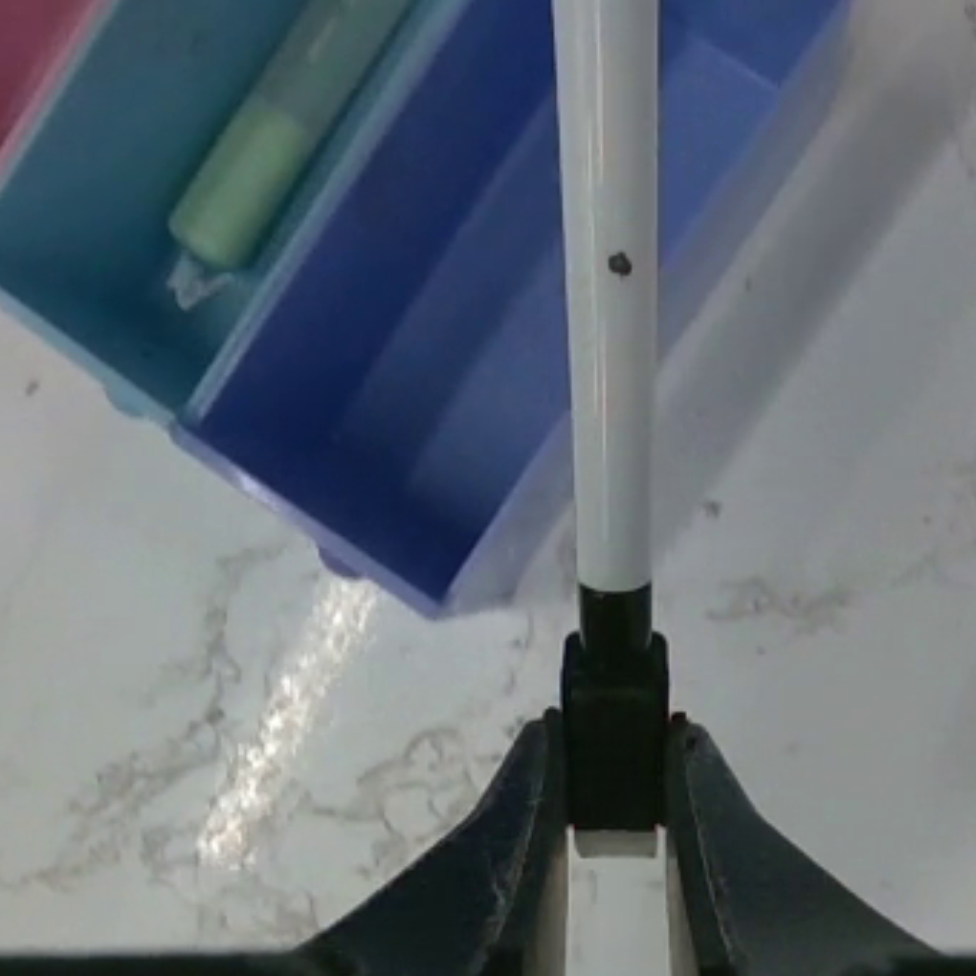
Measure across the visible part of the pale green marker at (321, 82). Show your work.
Real size ~ 2.3 cm
Opposite edges: (275, 53), (348, 99)
Apparent size = sqrt((348 - 275)**2 + (99 - 53)**2) = 86 px
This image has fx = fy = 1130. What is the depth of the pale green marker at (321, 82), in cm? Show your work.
Distance = focal length * real size / apparent size = 1130 * 2.3 / 86 = 30.2 cm
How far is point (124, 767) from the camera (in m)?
0.339
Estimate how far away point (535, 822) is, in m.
0.106
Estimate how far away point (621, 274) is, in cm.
11.8
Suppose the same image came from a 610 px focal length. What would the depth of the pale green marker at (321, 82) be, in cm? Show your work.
Distance = focal length * real size / apparent size = 610 * 2.3 / 86 = 16.3 cm
